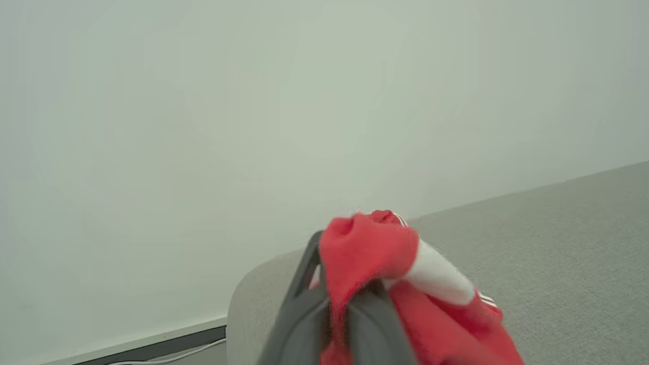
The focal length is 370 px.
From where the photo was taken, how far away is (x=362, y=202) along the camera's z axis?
0.89m

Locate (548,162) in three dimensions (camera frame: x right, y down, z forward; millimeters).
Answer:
(593, -54, 992)

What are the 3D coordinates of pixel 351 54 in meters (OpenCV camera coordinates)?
(0.054, -0.255, 0.763)

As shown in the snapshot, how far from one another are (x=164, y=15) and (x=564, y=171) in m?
1.03

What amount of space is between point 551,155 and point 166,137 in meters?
0.94

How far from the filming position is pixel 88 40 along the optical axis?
0.64m

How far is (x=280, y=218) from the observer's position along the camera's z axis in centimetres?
85.9

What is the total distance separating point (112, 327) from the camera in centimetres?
84.1

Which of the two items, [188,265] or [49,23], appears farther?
[188,265]

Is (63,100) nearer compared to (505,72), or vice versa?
(63,100)

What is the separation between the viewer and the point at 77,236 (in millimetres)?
755

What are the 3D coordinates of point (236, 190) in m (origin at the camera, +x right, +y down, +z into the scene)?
(-0.190, 0.017, 0.808)

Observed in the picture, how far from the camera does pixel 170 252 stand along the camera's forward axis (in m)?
0.82

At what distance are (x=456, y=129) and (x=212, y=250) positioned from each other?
2.071ft

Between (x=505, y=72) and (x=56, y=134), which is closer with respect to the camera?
(x=56, y=134)

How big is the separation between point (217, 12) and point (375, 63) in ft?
1.04

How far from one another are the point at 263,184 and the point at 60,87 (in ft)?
1.33

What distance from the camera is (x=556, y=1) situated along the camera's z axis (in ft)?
2.71

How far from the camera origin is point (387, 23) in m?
0.76

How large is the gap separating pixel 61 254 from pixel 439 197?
2.846 feet

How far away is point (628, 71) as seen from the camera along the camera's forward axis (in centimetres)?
94.4
